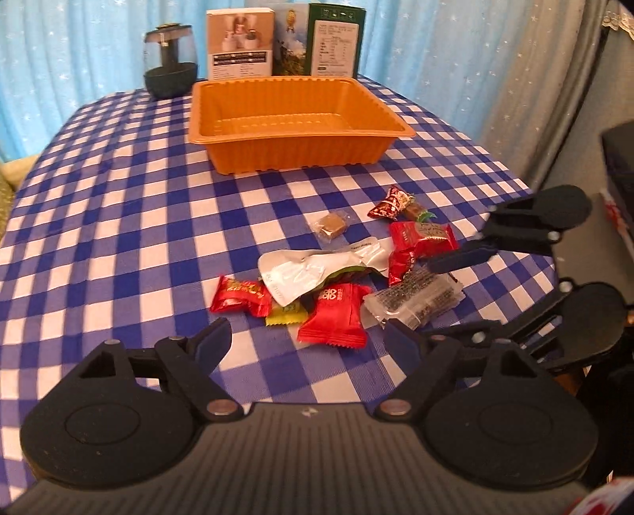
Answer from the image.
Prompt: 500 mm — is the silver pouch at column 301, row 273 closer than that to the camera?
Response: yep

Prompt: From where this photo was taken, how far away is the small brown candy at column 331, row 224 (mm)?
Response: about 288 mm

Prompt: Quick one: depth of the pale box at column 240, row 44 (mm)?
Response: about 476 mm

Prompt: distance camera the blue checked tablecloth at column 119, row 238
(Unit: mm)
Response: about 260 mm

